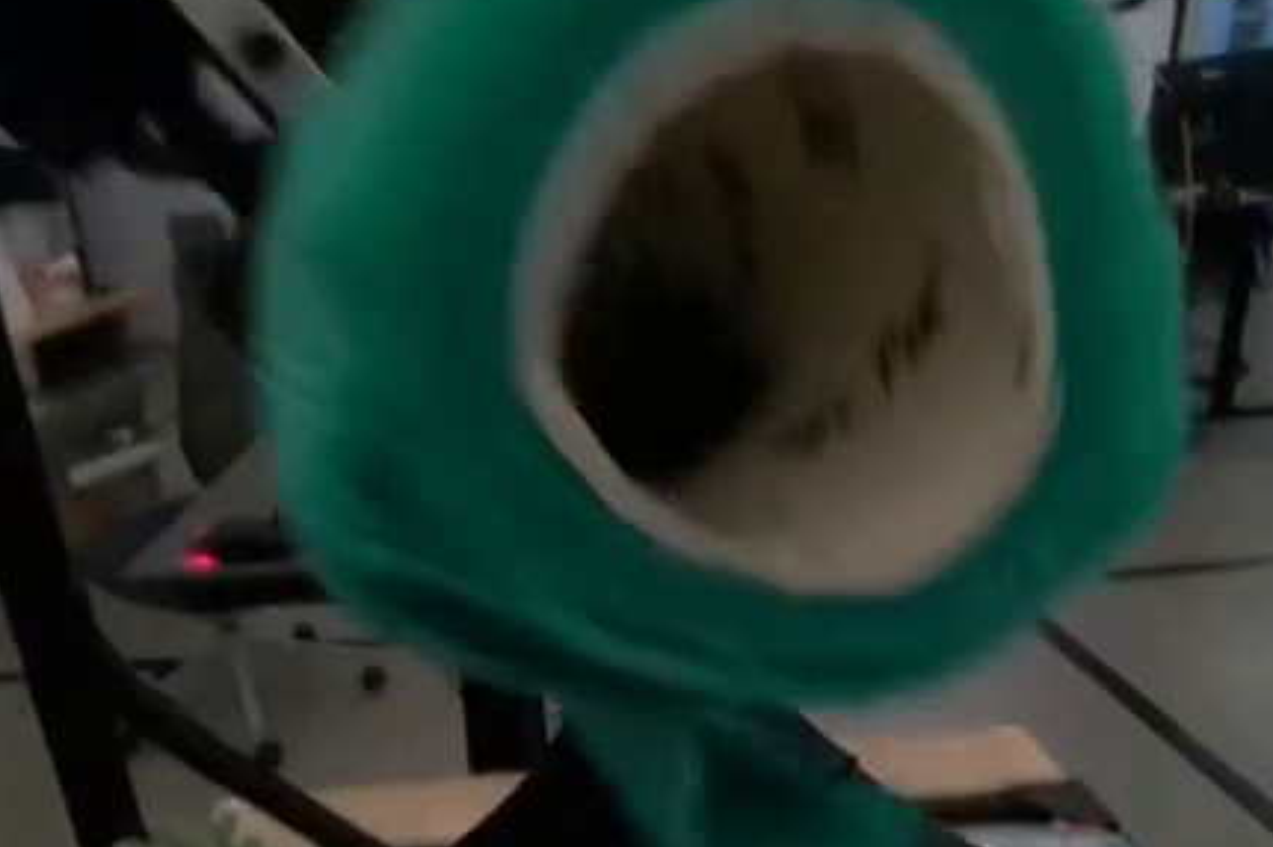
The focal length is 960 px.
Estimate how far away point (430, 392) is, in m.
0.049
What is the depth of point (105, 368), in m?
3.274
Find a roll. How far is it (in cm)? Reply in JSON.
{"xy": [868, 433], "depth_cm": 6.5}
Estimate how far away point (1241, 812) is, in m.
1.864
